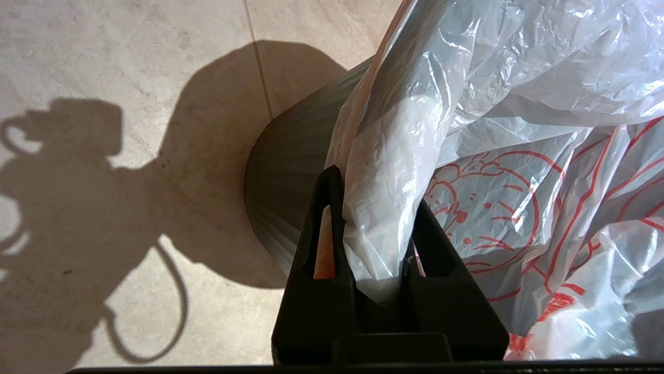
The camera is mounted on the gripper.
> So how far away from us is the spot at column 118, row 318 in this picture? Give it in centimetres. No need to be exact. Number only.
32
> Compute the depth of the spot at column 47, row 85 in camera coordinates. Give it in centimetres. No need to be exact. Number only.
28
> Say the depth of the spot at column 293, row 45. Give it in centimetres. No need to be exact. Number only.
39
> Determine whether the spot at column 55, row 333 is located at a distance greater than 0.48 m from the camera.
No.
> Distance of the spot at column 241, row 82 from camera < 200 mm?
No.
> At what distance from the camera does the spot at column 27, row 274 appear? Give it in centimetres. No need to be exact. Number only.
29
